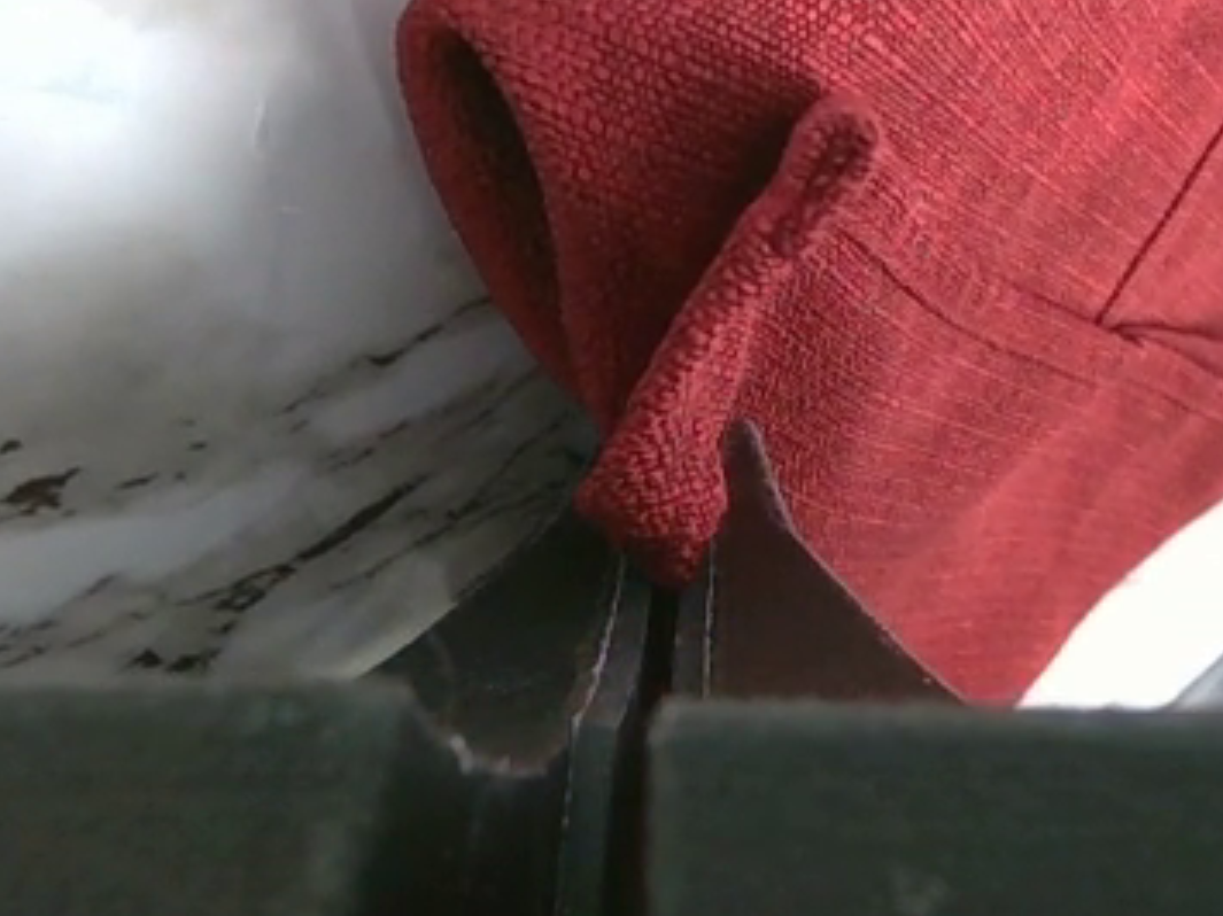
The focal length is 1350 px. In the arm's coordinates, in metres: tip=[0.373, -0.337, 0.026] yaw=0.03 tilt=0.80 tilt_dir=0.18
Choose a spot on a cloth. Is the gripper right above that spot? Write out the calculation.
Cloth: at (956, 136)
Going straight down, the gripper lands at: (650, 414)
Offset right in the picture ≈ 0.044 m
Offset up in the picture ≈ 0.019 m
Picture right, in the arm's axes = (cos(yaw), sin(yaw)) = (cos(0.03), sin(0.03)) = (1.000, 0.030)
Picture up, in the arm's axes = (-sin(yaw), cos(yaw)) = (-0.030, 1.000)
Move = offset right * picture right + offset up * picture up = 0.044 * (1.000, 0.030) + 0.019 * (-0.030, 1.000) = (0.043, 0.020) m
Goal = tip + move = (0.373, -0.337) + (0.043, 0.020) = (0.416, -0.317) m
Distance to move = sqrt(0.043^2 + 0.020^2) = 0.047 m
Lined up (within 0.02 m)? 0.047 >= 0.02, so no
